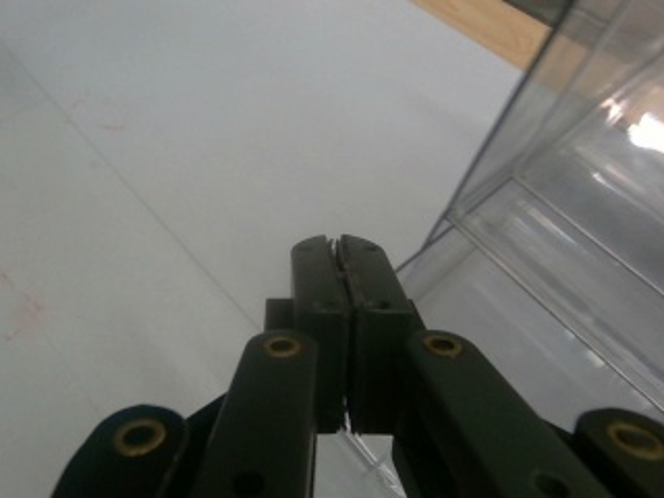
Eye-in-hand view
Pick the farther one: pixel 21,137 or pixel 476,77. Pixel 476,77.
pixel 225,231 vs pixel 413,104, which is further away Pixel 413,104.
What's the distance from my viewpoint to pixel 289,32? 37.8 cm.
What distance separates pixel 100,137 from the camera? 30.8 cm.
